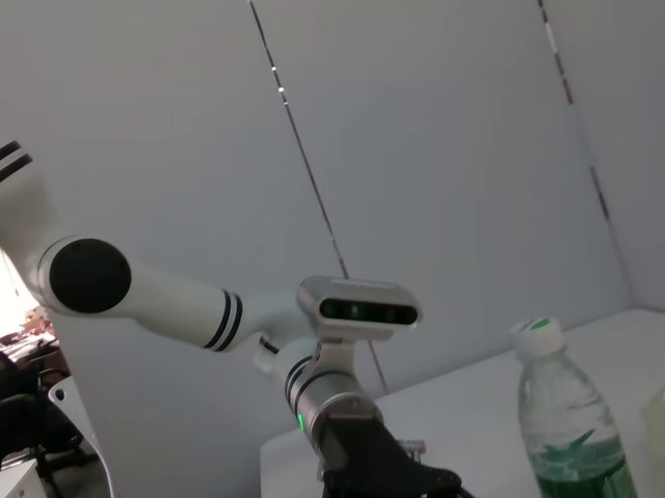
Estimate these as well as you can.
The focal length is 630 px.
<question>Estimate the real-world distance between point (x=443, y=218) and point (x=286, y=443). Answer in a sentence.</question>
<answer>The actual distance between point (x=443, y=218) and point (x=286, y=443) is close to 0.391 metres.</answer>
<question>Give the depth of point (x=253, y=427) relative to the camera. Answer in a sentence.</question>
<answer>The distance from the camera to point (x=253, y=427) comes out to 0.912 metres.</answer>
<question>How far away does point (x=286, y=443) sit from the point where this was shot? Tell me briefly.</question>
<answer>In camera coordinates, point (x=286, y=443) has a depth of 0.861 metres.</answer>
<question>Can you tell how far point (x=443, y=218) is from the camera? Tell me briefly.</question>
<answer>Point (x=443, y=218) lies at roughly 0.930 metres from the camera.</answer>
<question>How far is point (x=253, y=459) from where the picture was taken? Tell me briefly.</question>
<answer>Point (x=253, y=459) appears at a camera distance of 0.914 metres.</answer>
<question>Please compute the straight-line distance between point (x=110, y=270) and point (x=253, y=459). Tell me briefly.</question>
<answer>Going straight from point (x=110, y=270) to point (x=253, y=459) covers 0.523 metres.</answer>
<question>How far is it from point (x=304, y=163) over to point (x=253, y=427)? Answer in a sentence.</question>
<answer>A straight line from point (x=304, y=163) to point (x=253, y=427) would be 0.389 metres long.</answer>
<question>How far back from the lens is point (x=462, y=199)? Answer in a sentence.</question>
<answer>Relative to the camera, point (x=462, y=199) sits at a depth of 0.931 metres.</answer>
